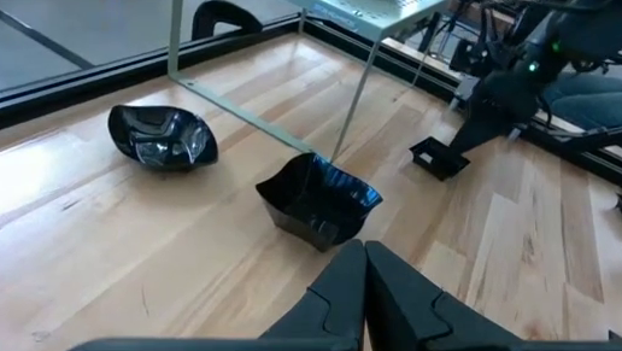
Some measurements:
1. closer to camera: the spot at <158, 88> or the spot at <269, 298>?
The spot at <269, 298>.
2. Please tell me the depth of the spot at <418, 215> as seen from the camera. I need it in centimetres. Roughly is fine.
40 cm.
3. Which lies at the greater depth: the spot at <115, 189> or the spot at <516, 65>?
The spot at <516, 65>.
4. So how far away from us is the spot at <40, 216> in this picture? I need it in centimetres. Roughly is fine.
28 cm.
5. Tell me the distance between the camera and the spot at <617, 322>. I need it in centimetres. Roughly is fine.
35 cm.
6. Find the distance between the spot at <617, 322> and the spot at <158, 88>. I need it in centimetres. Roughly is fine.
53 cm.
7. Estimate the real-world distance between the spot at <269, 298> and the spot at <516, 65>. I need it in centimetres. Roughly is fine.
37 cm.
